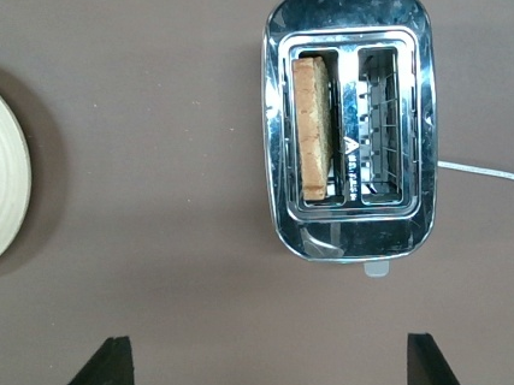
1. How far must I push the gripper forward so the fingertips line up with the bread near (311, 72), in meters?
about 0.27 meters
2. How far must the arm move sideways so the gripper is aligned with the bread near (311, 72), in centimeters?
right: 2 centimeters
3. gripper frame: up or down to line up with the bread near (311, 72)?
up
